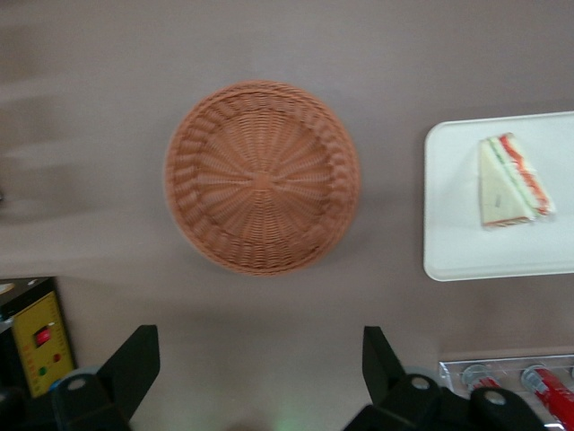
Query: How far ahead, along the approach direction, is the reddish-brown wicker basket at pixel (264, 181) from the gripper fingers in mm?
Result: 409 mm in the pointing direction.
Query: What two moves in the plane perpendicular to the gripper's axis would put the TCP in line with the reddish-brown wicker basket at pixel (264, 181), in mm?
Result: The gripper should go 26 mm left and 47 mm up.
